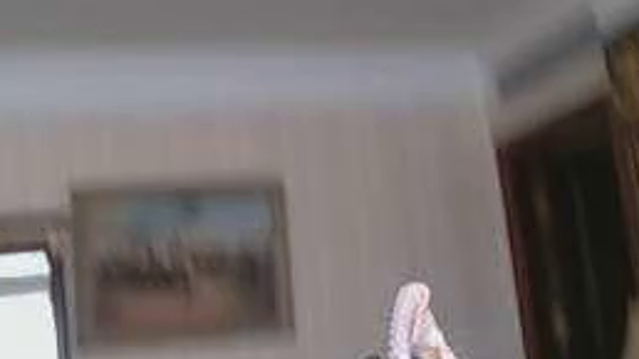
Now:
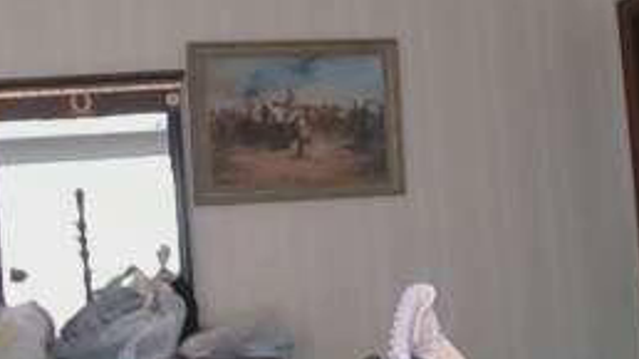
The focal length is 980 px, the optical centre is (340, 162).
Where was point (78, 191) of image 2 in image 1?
out of view
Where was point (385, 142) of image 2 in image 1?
[273, 284]
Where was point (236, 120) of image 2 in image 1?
[120, 264]
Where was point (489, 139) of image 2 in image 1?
[376, 277]
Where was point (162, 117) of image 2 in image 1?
[43, 259]
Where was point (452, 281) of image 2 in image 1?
out of view
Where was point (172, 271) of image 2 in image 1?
out of view
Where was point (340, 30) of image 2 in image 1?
[226, 171]
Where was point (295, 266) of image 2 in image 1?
out of view
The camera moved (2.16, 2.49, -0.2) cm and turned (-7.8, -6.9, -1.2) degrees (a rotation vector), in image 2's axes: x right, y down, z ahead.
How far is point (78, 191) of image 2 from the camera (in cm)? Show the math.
In image 1: out of view, so can't triangulate
Estimated depth ≈ 350.4 cm
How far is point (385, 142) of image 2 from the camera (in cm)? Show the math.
In image 1: (273, 284)
Lens distortion: small
With the camera's turn undone = (273, 284) rotated by (7.8, 6.9, 1.2) degrees = (390, 150)
Disparity in y = 150 - 142 = 8 px, too small to triangulate
Estimated depth ≈ 380.7 cm
